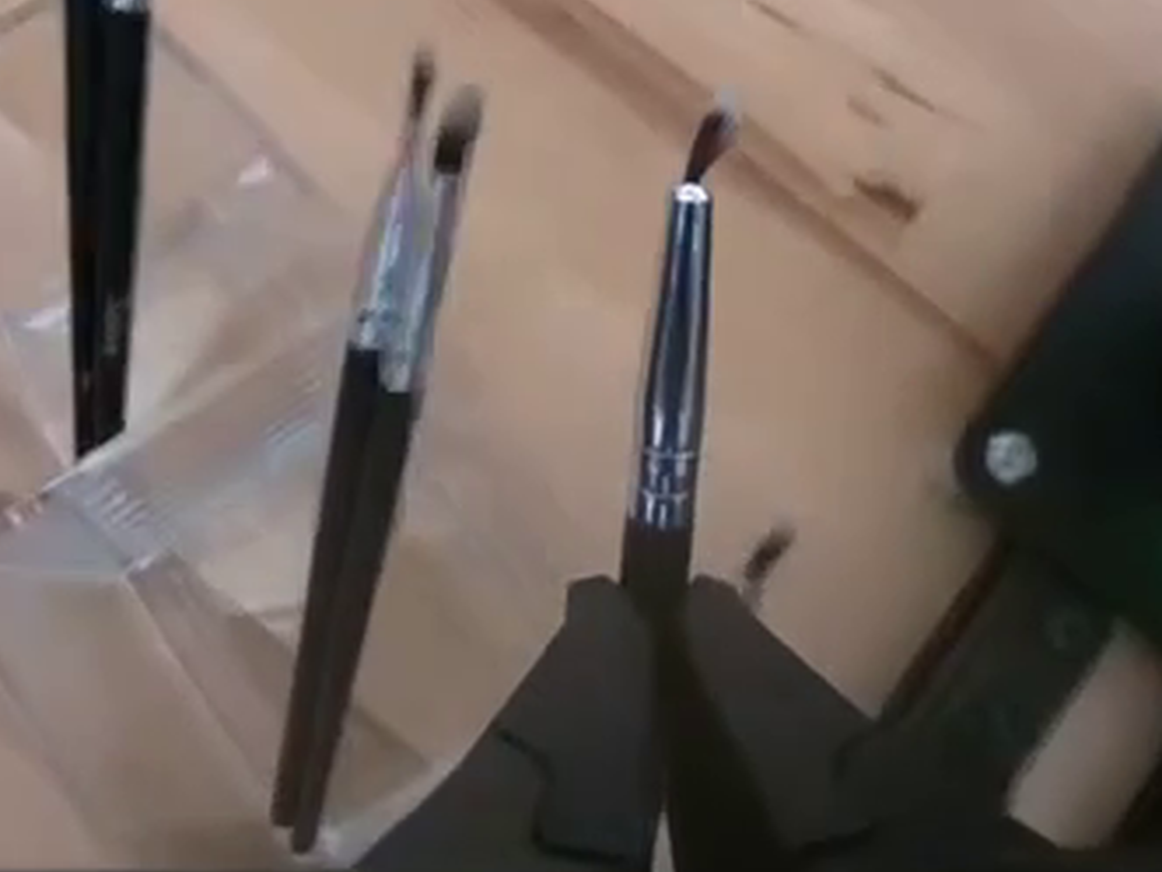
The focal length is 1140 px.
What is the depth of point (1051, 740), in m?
0.233
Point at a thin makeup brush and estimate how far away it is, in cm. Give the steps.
Position in the image: (449, 176)
Endpoints: (302, 853), (464, 89)
Size in pixels = sqrt((464 - 302)^2 + (853 - 89)^2) = 781 px
Physical size: about 15.4 cm
Distance from the camera = focal length * physical size / size in pixels = 1140 * 15.4 / 781 = 22.5 cm
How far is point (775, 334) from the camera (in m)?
0.239
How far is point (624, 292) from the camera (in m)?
0.237
